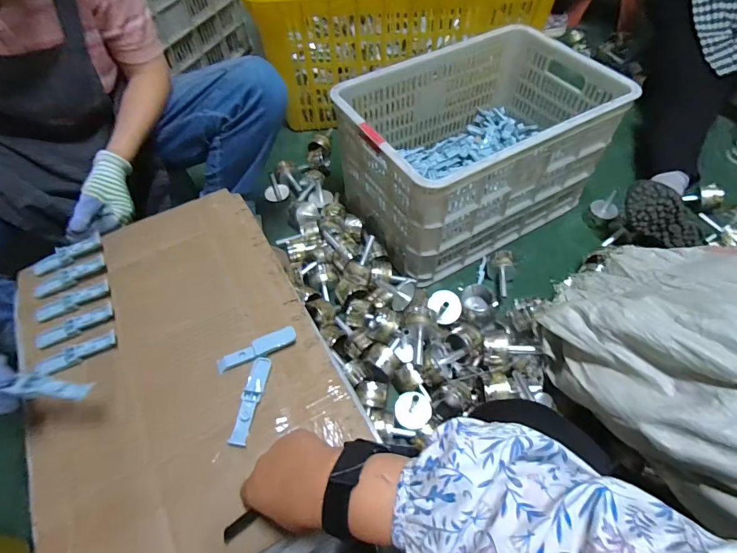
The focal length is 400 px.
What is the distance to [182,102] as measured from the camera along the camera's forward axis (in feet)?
2.308

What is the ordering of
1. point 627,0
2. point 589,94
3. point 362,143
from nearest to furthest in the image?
1. point 362,143
2. point 589,94
3. point 627,0

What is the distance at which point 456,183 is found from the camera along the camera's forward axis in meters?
0.676

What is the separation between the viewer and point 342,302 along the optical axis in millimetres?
851

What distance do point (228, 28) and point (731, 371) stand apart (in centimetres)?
157.7

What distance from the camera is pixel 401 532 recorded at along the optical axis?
0.275 meters

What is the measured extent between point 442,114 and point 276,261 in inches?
27.14

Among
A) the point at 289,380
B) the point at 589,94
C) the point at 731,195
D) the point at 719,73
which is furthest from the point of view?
the point at 731,195

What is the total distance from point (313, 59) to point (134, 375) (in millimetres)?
907

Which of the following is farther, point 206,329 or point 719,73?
point 719,73

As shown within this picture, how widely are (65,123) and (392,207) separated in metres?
0.577

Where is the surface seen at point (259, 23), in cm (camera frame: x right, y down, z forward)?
(-27.5, -63.7, 101.5)

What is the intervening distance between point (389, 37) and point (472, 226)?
0.569 m

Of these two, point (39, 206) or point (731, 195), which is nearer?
point (39, 206)

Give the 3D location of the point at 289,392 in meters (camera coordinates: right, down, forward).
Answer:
(-0.093, 0.137, 0.477)

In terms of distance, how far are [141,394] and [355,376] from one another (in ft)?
1.143

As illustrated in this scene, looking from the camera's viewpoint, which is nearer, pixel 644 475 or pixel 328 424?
pixel 328 424

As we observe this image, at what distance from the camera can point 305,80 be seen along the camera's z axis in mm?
1106

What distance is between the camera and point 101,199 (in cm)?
60.5

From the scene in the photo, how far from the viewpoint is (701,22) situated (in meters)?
1.052

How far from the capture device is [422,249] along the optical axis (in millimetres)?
805

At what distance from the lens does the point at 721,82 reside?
3.399 ft

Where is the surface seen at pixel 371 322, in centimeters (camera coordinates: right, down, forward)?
(0.6, 9.1, 79.8)
